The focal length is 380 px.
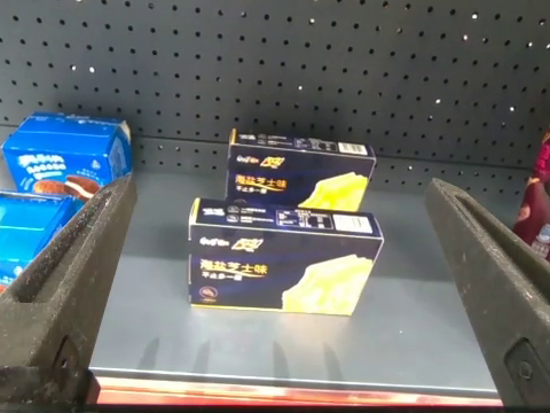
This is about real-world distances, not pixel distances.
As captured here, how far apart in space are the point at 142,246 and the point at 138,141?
174 mm

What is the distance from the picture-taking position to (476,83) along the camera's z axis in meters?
0.508

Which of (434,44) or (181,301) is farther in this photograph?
(434,44)

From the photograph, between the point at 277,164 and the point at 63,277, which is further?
the point at 277,164

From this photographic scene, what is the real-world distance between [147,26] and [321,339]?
1.338 ft

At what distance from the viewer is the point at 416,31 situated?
0.465 m

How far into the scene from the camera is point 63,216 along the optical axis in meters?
0.301

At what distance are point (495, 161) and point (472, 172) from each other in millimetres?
34

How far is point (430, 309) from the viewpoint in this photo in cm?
39.2

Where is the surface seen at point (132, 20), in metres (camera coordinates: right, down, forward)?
(-0.173, -0.226, 0.442)

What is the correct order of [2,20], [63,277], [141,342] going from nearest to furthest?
[63,277]
[141,342]
[2,20]

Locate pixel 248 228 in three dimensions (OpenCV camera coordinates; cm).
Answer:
(-2.2, 1.8, 29.9)

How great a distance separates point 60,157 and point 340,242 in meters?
0.302

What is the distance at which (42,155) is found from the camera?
381 mm

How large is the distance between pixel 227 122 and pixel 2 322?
0.468m

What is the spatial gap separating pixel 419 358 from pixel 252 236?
0.193m

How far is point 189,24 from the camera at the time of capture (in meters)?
0.448

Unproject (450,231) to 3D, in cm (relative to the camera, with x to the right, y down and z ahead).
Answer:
(5.0, 0.7, 11.0)

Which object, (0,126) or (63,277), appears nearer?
(63,277)

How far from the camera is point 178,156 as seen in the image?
0.518 metres

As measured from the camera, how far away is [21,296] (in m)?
0.072

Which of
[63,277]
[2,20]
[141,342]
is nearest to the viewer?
[63,277]

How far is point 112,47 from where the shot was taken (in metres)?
0.456
